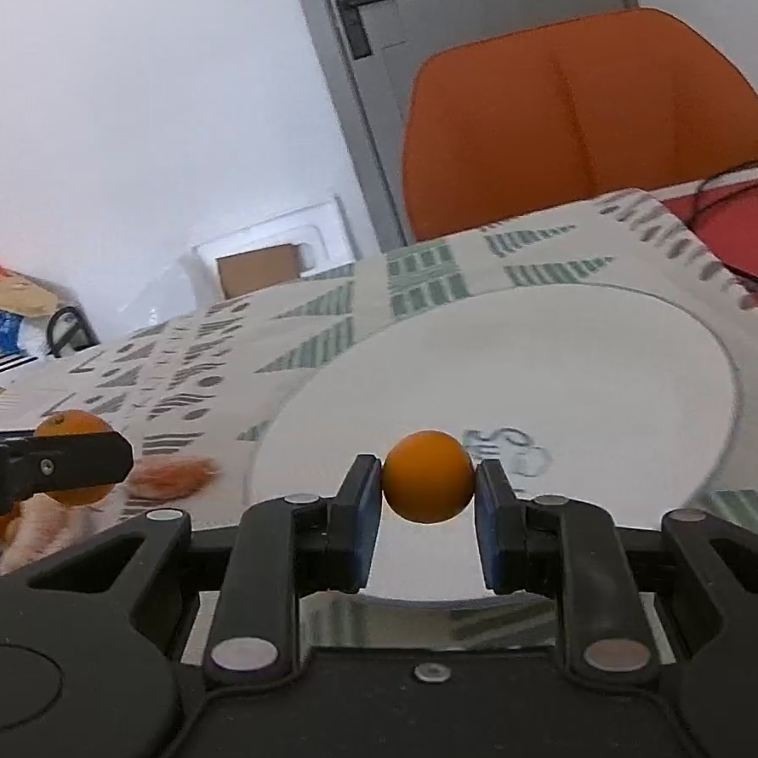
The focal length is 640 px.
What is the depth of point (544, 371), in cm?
30.9
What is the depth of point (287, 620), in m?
0.063
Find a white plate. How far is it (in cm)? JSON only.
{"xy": [606, 396], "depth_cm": 27.9}
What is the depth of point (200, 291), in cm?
168.5
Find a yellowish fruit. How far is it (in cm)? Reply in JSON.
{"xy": [425, 473], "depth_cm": 12.3}
